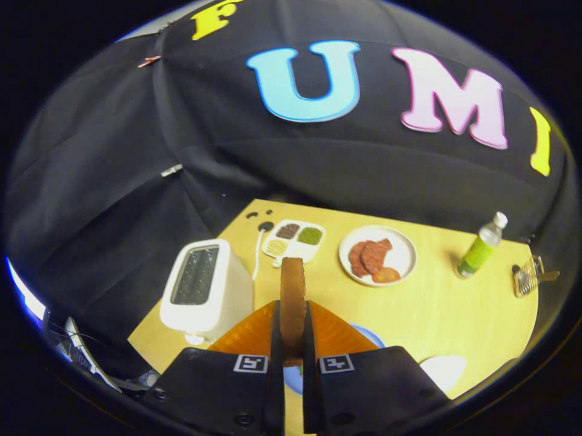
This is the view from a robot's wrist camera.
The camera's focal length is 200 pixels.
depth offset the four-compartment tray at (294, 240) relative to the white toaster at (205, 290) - 285mm
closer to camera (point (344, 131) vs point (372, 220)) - point (344, 131)
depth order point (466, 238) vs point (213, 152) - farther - point (213, 152)
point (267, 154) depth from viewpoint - 692mm
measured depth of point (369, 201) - 644mm
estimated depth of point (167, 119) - 678mm
